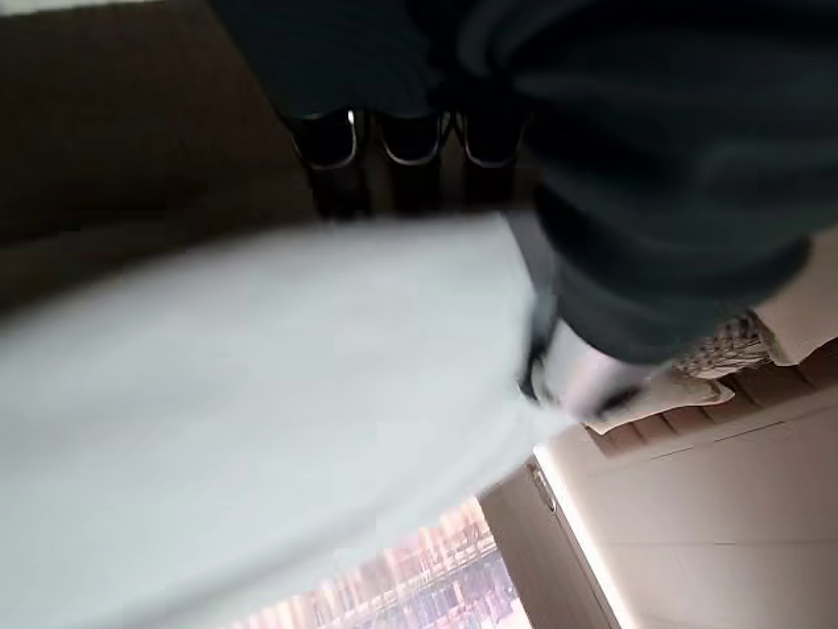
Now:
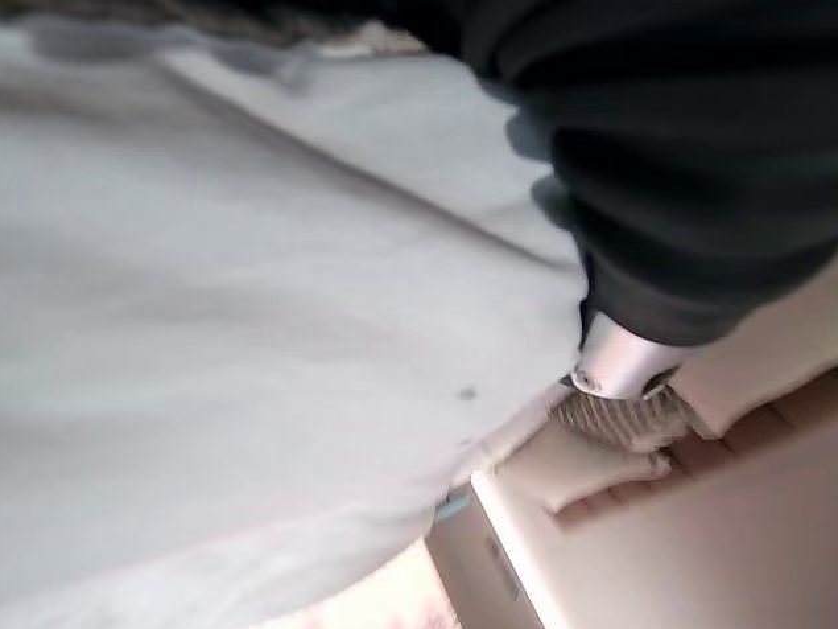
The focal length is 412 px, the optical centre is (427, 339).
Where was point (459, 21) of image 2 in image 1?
on the gripper
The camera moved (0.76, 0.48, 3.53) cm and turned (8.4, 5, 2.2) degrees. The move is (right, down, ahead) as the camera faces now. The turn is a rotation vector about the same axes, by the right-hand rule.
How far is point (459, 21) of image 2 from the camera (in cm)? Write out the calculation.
Match in image 1: it moves with the camera, so can't triangulate
Depth: about 7.6 cm
